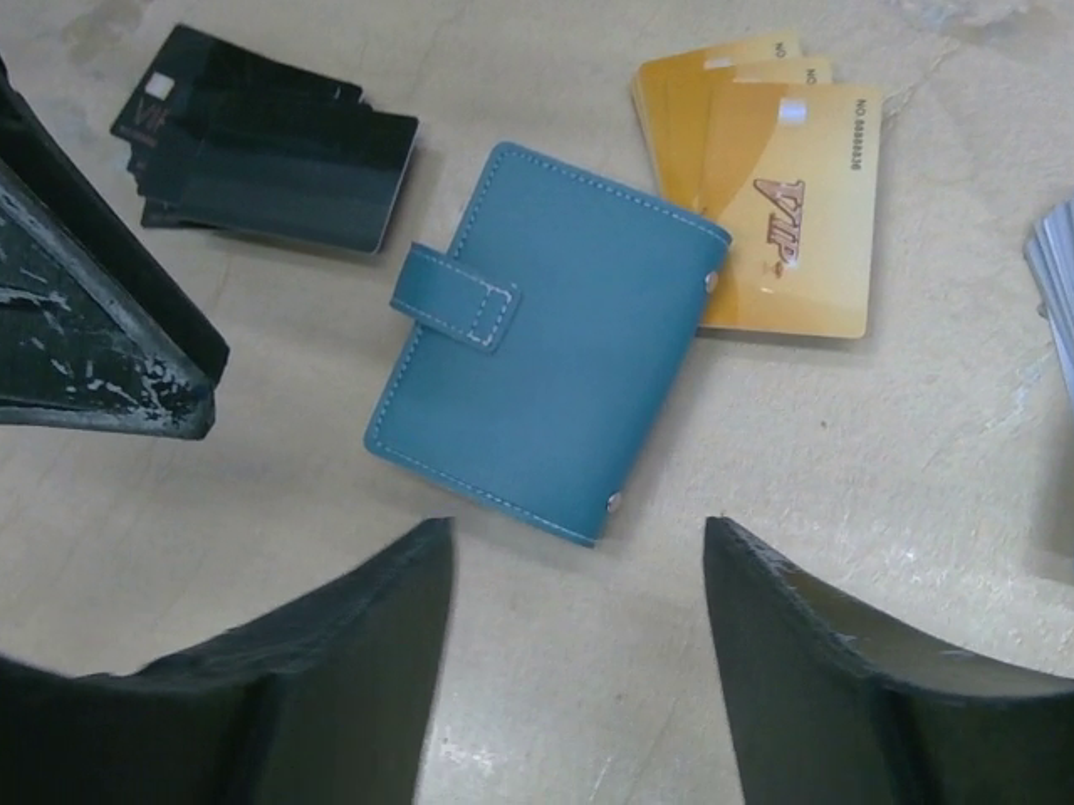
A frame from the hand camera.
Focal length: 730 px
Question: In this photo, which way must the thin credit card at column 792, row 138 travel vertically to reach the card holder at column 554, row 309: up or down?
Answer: down

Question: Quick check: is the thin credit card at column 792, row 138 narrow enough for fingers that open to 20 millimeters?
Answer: No.

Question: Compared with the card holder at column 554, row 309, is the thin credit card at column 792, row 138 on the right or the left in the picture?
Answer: right

